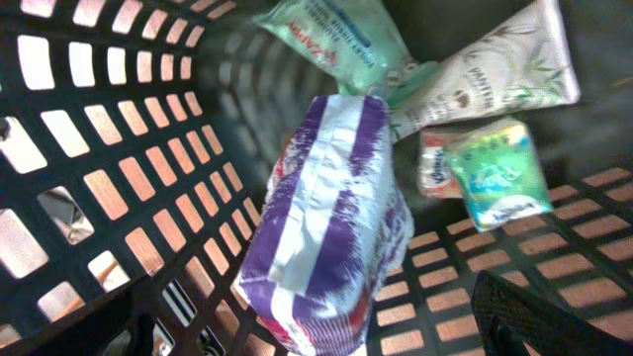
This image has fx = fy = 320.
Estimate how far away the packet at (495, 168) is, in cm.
23.4
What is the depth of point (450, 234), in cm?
26.6
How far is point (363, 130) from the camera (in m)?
0.17
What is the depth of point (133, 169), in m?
0.18
